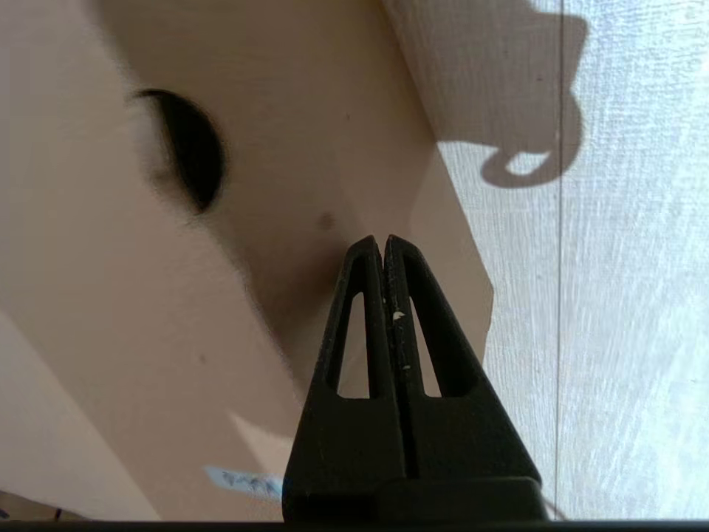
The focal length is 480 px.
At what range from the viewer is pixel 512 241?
0.787 ft

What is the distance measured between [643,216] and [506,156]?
0.064 metres

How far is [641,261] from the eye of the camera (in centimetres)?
22.1

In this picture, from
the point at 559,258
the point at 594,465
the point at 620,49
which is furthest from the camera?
the point at 594,465

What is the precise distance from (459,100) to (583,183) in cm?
6.5

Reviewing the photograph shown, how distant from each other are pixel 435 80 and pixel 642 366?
0.193 metres

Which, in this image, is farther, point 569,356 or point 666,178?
point 569,356

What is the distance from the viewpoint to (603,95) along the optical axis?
0.602 ft

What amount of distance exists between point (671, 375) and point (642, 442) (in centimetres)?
7.2

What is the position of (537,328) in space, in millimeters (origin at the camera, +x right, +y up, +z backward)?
(104, -36, -273)

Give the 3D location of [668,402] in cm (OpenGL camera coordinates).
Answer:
(18.0, -7.9, -27.5)

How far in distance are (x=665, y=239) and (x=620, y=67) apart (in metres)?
0.080

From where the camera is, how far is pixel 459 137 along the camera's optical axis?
0.713 feet

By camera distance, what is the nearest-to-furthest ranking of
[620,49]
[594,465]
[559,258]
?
[620,49] → [559,258] → [594,465]

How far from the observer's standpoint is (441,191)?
0.217m

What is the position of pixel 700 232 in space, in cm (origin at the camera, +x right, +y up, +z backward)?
(14.6, 1.4, -20.3)

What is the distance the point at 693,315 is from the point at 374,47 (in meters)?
0.196

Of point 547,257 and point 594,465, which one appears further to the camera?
point 594,465

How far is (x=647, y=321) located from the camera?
0.242 meters

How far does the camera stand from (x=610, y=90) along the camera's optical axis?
181 millimetres

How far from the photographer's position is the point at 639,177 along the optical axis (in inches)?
7.76

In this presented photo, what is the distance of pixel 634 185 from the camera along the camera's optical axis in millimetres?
199

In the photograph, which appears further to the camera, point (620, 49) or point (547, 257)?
point (547, 257)
